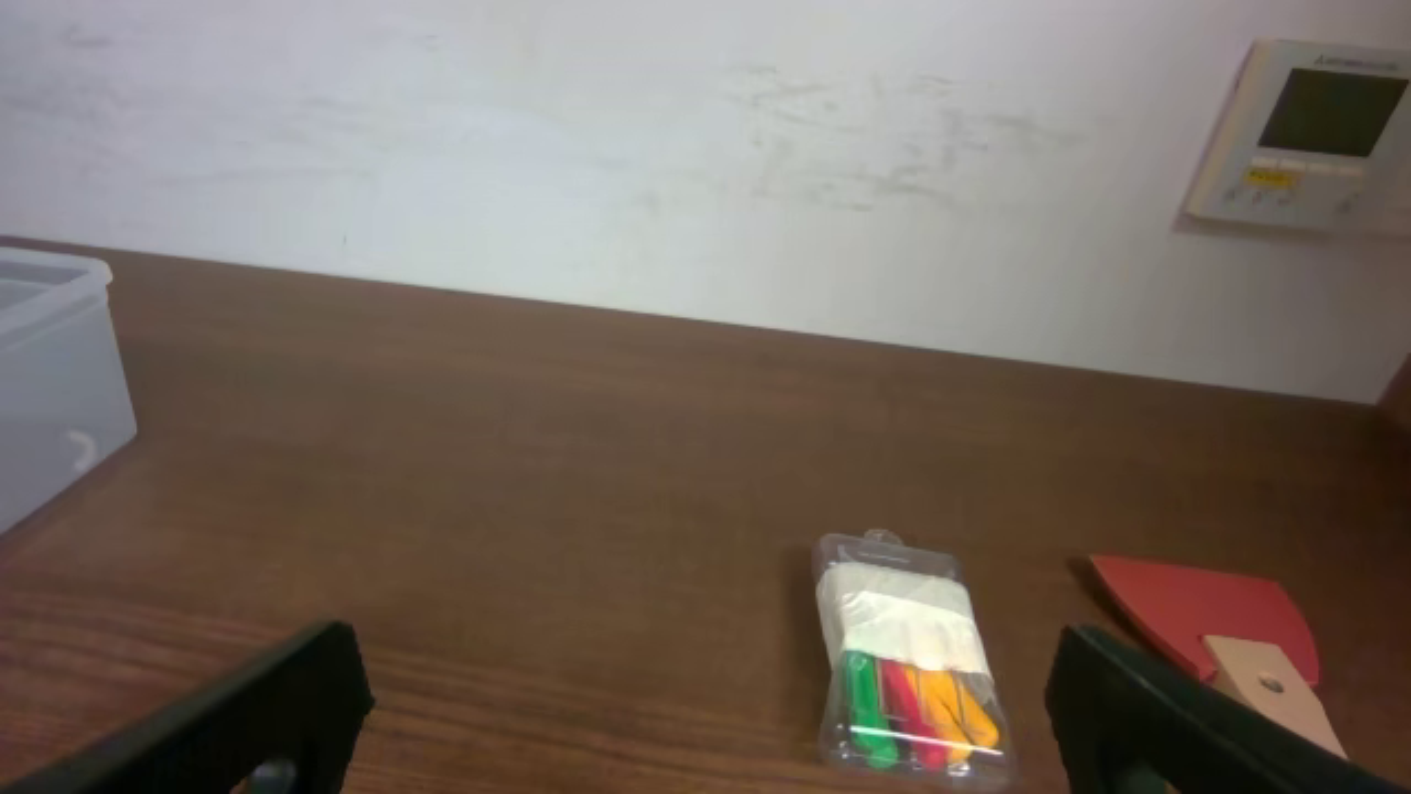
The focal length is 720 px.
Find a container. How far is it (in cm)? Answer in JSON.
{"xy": [47, 376], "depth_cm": 32.8}
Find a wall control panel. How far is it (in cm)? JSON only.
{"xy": [1306, 135], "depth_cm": 51.3}
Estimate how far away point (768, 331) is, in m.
0.62
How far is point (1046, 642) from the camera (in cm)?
33.4
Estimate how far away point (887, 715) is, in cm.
25.8
